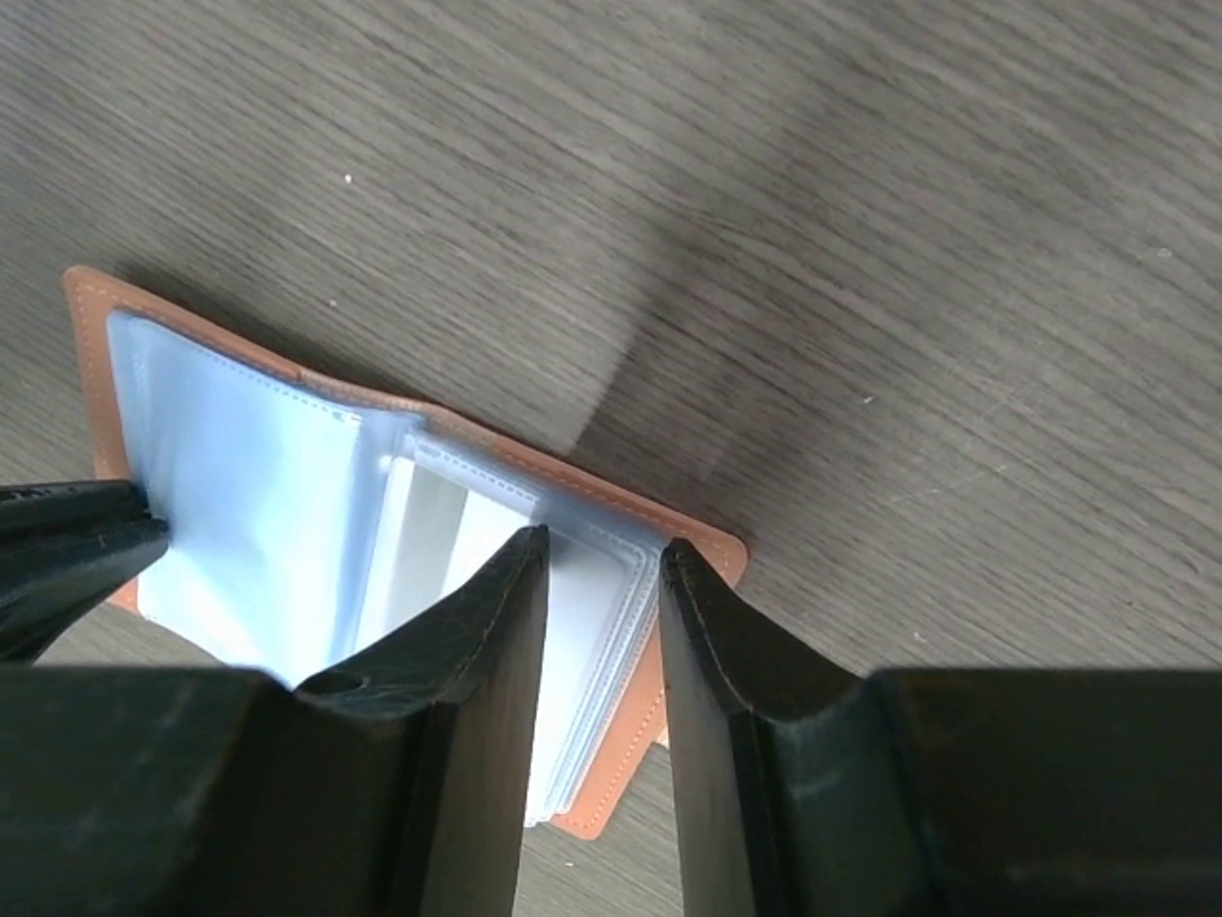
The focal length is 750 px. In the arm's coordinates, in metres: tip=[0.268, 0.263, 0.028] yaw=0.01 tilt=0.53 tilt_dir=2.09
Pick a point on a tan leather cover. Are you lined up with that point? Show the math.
Tan leather cover: at (96, 295)
Spot straight below the gripper: (611, 528)
Offset right in the image ≈ -0.116 m
Offset up in the image ≈ 0.043 m
Image right, in the arm's axes = (cos(yaw), sin(yaw)) = (cos(0.01), sin(0.01)) = (1.000, 0.010)
Image up, in the arm's axes = (-sin(yaw), cos(yaw)) = (-0.010, 1.000)
Move = offset right × image right + offset up × image up = -0.116 × (1.000, 0.010) + 0.043 × (-0.010, 1.000) = (-0.116, 0.042) m
Target = tip + move = (0.268, 0.263) + (-0.116, 0.042) = (0.152, 0.305) m
Length of the move = √((-0.116)² + 0.042²) = 0.123 m
Lined up (within 0.02 m)? 0.123 ≥ 0.02, so no
